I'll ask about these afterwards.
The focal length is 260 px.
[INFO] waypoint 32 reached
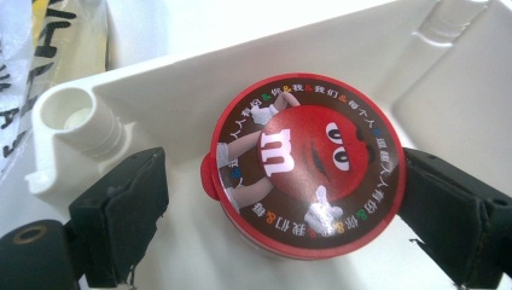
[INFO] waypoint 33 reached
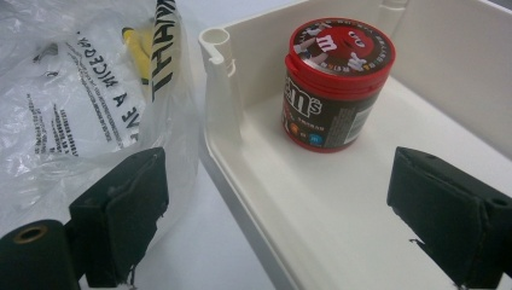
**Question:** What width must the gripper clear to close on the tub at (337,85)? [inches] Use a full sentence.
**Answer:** From the image, the width of the tub at (337,85) is estimated at 2.4 inches.

